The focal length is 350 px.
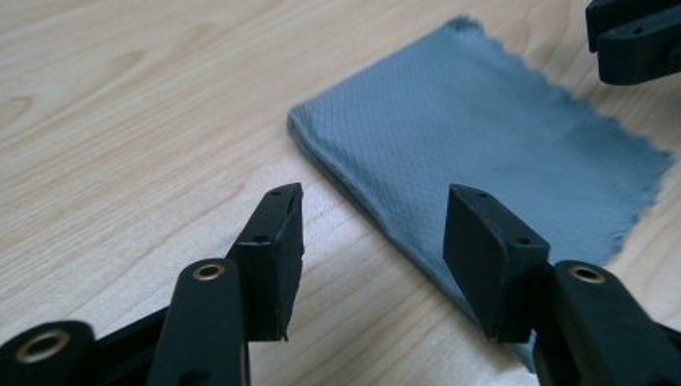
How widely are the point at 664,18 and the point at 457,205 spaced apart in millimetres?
120

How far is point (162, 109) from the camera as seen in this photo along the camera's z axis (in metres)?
0.153

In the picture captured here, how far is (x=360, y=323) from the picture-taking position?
4.48 inches

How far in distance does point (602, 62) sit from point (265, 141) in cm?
14.1

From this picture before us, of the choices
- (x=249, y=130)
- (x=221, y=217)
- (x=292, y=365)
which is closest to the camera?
(x=292, y=365)

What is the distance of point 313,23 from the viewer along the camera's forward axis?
7.41 inches

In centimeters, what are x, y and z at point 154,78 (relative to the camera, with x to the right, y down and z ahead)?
(-8.7, -5.3, 16.2)

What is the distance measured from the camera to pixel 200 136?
0.147 meters

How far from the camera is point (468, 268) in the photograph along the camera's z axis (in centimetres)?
8.1

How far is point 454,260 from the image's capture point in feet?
0.291

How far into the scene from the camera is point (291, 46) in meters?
0.178

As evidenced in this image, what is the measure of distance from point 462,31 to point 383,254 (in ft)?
0.441

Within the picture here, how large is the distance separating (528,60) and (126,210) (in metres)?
0.201

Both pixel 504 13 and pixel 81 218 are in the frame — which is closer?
pixel 81 218

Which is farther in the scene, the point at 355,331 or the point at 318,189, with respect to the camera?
the point at 318,189

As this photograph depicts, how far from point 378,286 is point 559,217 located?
0.077m

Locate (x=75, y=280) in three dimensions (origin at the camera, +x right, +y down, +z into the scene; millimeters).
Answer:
(-88, 29, 115)

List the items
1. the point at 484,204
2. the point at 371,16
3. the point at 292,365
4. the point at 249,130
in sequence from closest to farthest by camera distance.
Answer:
1. the point at 484,204
2. the point at 292,365
3. the point at 249,130
4. the point at 371,16

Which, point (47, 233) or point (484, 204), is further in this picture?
point (47, 233)

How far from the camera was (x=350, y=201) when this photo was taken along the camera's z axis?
13.6cm

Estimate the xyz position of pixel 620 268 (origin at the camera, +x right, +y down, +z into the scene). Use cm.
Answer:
(10.3, 2.8, 12.8)

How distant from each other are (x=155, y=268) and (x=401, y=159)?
10.0 centimetres

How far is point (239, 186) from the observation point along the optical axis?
13.6 cm
